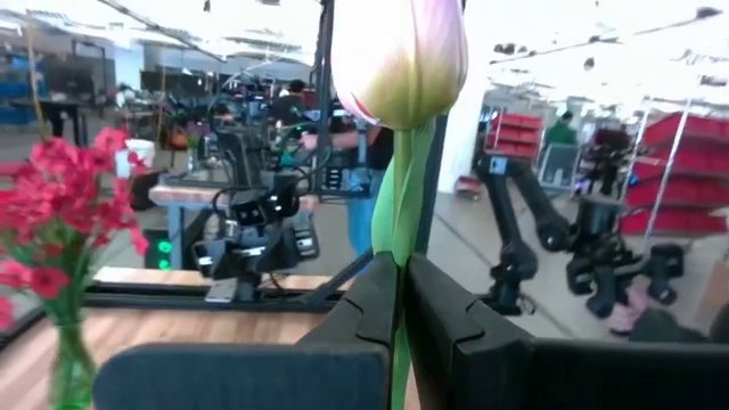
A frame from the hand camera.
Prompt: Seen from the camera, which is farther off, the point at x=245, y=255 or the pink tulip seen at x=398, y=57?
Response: the point at x=245, y=255

